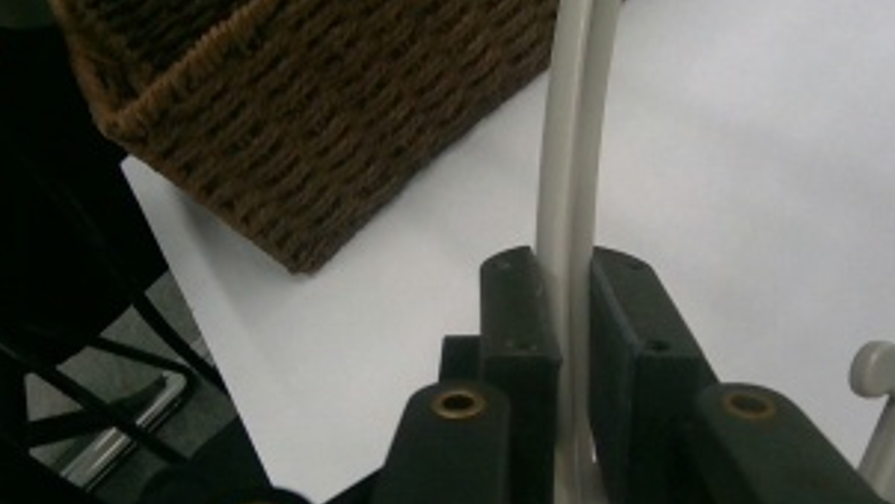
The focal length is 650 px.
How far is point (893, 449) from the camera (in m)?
0.088
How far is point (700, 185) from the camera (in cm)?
26.4
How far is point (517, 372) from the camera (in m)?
0.075
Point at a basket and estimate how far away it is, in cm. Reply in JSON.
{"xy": [297, 48], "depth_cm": 26.9}
